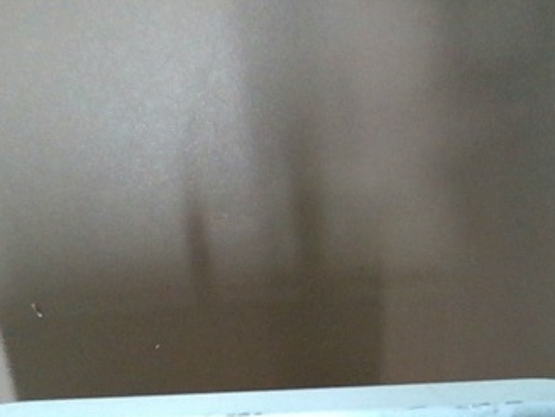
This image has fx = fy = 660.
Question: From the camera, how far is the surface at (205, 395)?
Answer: 15.4cm

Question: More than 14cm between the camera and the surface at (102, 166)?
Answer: yep

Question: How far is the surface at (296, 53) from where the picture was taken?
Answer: 26.5cm

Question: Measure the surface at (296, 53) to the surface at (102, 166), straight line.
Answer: 9.4cm

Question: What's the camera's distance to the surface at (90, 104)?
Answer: 27.8cm

